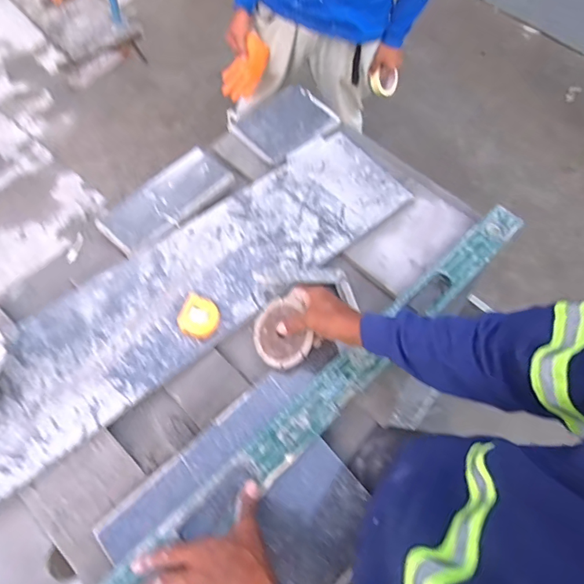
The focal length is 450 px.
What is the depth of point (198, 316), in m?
0.69
